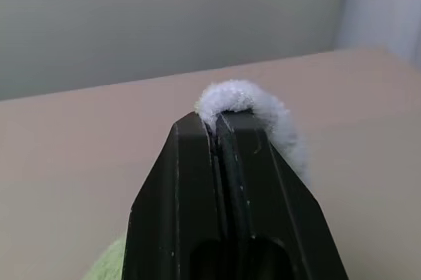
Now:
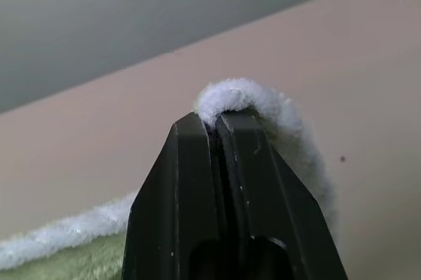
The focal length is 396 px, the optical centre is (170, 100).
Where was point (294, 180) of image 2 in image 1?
on the gripper
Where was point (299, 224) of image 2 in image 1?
on the gripper
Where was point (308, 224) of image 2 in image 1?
on the gripper
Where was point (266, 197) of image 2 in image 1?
on the gripper
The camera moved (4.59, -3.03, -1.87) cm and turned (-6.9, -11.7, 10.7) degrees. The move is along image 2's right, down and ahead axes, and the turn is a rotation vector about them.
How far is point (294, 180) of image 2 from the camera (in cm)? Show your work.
Same point in image 1: it moves with the camera, so can't triangulate
Estimated depth ≈ 6.9 cm
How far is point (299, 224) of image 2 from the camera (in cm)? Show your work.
Same point in image 1: it moves with the camera, so can't triangulate
Estimated depth ≈ 6.2 cm
